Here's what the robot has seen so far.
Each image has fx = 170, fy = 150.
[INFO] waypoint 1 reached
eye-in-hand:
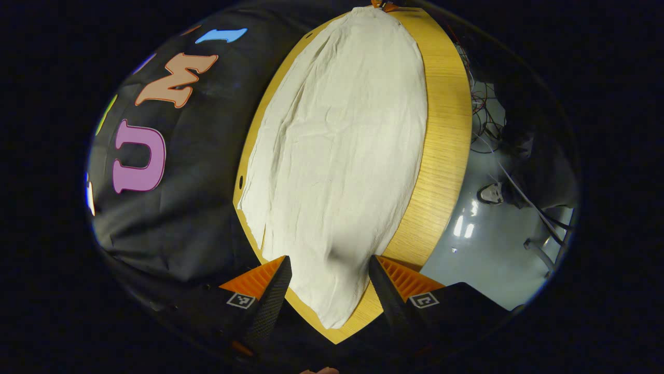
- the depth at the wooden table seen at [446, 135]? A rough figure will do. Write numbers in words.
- Ten centimetres.
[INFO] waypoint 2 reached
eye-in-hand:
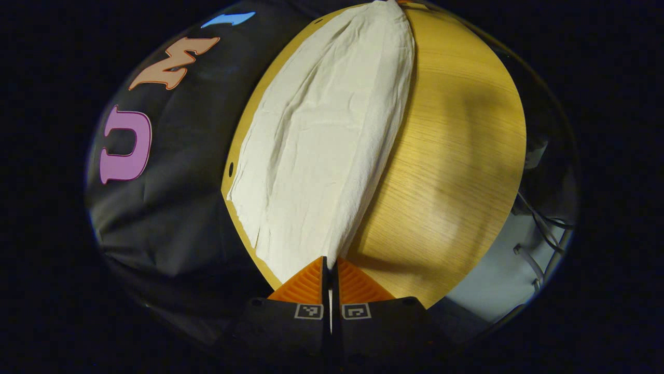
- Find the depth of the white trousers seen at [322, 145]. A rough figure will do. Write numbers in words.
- Eighteen centimetres.
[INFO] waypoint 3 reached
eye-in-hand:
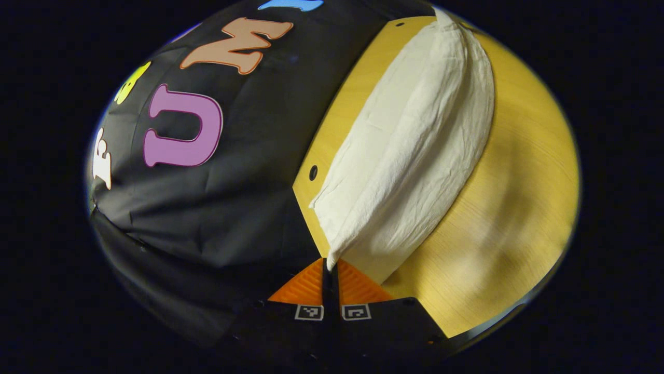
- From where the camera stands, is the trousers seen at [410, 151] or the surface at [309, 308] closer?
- The surface at [309, 308].
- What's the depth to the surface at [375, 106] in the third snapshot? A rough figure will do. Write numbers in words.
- Thirty-two centimetres.
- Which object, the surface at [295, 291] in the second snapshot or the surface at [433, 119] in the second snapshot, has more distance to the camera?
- The surface at [433, 119] in the second snapshot.
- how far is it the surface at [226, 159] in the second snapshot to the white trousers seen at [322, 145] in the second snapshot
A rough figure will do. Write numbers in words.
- Fifty-five centimetres.
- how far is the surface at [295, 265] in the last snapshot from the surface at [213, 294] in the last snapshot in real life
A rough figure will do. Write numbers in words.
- Forty-three centimetres.
